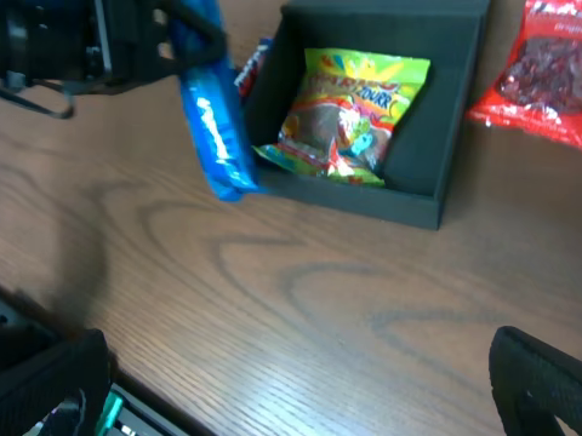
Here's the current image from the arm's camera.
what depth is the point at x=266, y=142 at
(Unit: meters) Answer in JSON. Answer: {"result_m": 0.429}
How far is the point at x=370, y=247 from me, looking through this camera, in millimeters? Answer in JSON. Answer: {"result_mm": 383}
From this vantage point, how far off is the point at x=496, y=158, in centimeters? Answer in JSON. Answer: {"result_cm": 37.2}
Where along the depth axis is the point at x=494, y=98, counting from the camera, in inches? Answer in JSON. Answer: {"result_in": 14.2}
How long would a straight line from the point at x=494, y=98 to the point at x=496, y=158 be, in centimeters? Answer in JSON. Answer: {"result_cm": 5.5}
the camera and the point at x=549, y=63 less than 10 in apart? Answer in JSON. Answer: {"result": false}
